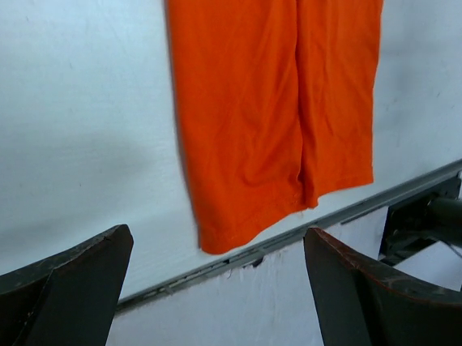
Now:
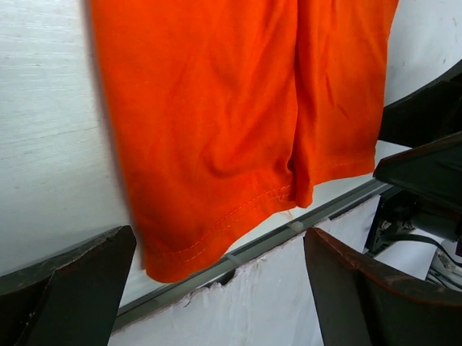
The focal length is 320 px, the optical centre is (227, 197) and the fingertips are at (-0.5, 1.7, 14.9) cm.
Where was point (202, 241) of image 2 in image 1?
[238, 228]
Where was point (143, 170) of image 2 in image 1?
[201, 180]
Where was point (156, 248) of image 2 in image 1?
[208, 231]
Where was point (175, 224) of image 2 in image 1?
[220, 215]
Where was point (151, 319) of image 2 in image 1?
[205, 284]
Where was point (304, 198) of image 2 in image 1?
[311, 202]
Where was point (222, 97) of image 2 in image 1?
[250, 134]
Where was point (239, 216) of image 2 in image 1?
[264, 214]
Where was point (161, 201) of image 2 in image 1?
[212, 199]
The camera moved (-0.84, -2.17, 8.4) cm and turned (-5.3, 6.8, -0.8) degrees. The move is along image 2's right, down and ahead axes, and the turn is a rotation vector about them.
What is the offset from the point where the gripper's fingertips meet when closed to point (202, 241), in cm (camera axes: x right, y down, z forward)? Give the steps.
Match in image 1: (238, 228)
Lens distortion: small
Without the rotation = (238, 228) rotated by (5.3, -6.8, 0.8) degrees = (200, 198)
Shift in y = 198 - 241 = -43 px
Pixels from centre = 198 - 197 = 1 px
Depth = (focal length × move down - pixels from centre × move ahead) / shift = (320 × (-2.17) - 1 × 8.4) / (-43) = (-694.4 - 8.4) / (-43) = -702.8 / (-43) = 16.3 cm
Right of the camera = (x - centre x) × depth / focal length = (202 - 227) × 16.3 / 320 = -1.3 cm
Down from the camera = (y - centre y) × depth / focal length = (241 - 197) × 16.3 / 320 = 2.2 cm
Offset = (right, down, depth) - fingertips = (-1.3, 2.2, 16.3) - (-0.5, 1.7, 14.9) = (-0.8, 0.5, 1.4) cm
Between the fingers? maybe
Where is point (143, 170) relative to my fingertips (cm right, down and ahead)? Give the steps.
Match in image 1: (201, 180)
Lens distortion: small
Without the rotation = (201, 180) rotated by (5.3, -6.8, 0.8) degrees = (162, 149)
Shift in y = 149 - 170 = -21 px
Pixels from centre = 149 - 197 = -48 px
Depth = (focal length × move down - pixels from centre × move ahead) / shift = (320 × (-2.17) - (-48) × 8.4) / (-21) = (-694.4 - (-403.2)) / (-21) = -291.2 / (-21) = 13.9 cm
Right of the camera = (x - centre x) × depth / focal length = (143 - 227) × 13.9 / 320 = -3.6 cm
Down from the camera = (y - centre y) × depth / focal length = (170 - 197) × 13.9 / 320 = -1.2 cm
Offset = (right, down, depth) - fingertips = (-3.6, -1.2, 13.9) - (-0.5, 1.7, 14.9) = (-3.1, -2.9, -1.0) cm
Between the fingers? no
